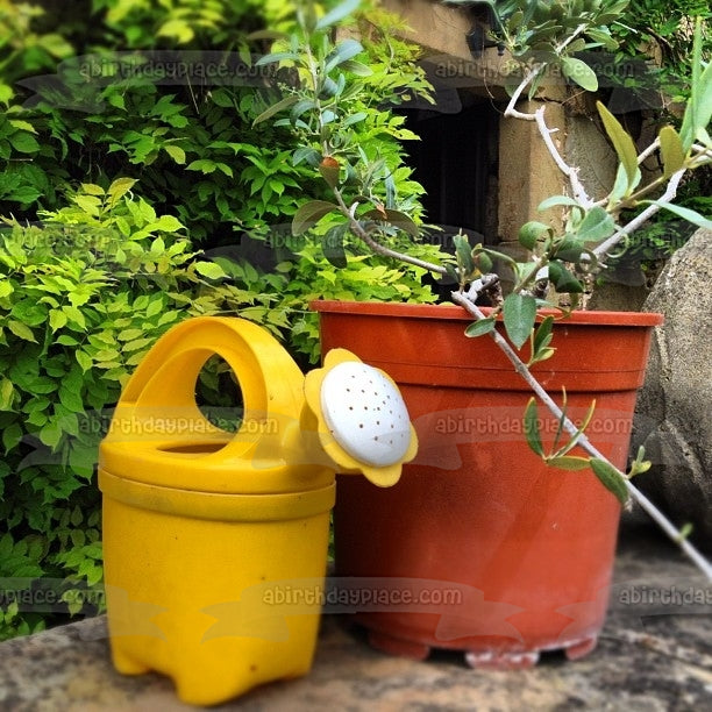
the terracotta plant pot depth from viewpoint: 26 inches
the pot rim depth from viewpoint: 26 inches
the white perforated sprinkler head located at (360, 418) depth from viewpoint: 24 inches
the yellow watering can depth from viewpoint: 24 inches
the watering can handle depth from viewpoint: 27 inches
